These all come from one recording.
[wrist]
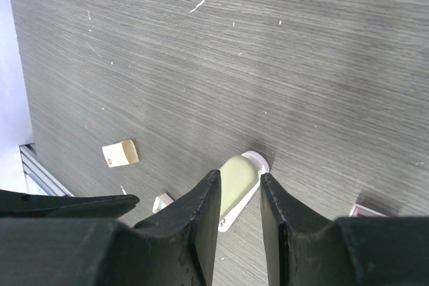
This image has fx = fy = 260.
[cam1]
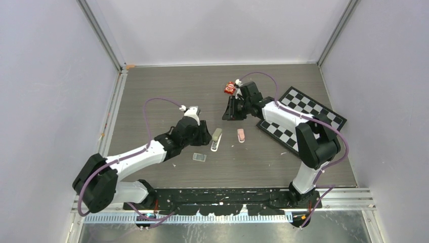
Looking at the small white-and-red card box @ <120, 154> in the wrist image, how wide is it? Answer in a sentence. For the small white-and-red card box @ <120, 154> in the wrist image, the width is 0.031 meters.
